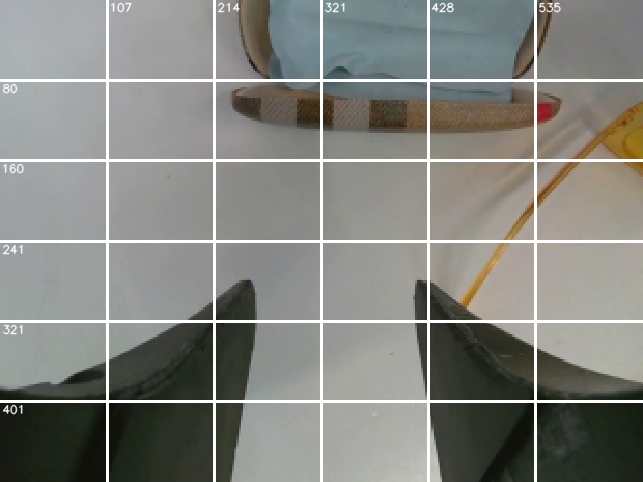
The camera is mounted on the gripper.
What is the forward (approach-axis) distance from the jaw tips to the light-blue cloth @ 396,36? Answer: ~15.1 cm
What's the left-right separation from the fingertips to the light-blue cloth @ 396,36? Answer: Right 3.2 cm
